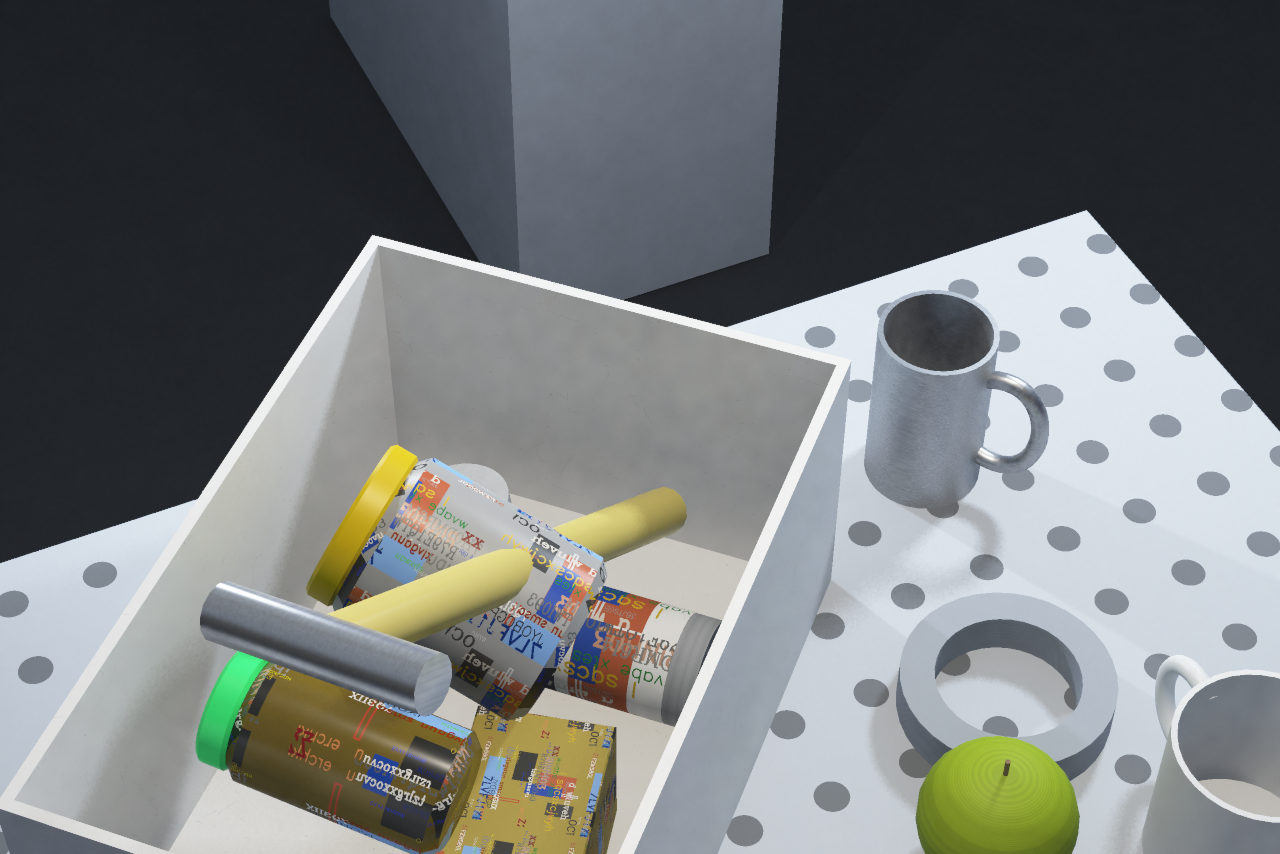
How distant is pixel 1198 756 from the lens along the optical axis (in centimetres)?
122.9

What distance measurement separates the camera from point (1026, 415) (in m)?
1.427

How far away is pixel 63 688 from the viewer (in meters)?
1.290

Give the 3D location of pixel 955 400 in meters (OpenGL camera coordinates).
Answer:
(0.169, 0.014, -1.316)

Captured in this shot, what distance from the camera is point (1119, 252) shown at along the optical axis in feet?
4.994

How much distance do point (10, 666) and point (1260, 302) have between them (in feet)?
5.822

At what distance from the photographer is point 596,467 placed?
4.388 feet

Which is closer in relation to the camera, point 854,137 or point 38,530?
point 38,530

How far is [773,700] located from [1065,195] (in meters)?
1.692

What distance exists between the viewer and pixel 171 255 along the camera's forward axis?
2.775 meters

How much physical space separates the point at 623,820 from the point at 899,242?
64.65 inches

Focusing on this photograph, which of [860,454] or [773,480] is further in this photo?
[860,454]

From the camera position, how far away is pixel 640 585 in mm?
1335

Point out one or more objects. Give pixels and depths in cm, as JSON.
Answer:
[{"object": "hammer", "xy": [414, 611], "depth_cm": 105.7}]

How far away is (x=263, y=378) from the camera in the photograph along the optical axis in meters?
2.643

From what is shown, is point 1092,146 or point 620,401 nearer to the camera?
point 620,401

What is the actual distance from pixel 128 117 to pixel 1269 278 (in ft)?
4.407

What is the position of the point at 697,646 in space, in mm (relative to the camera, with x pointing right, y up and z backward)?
(29, -110, -1233)
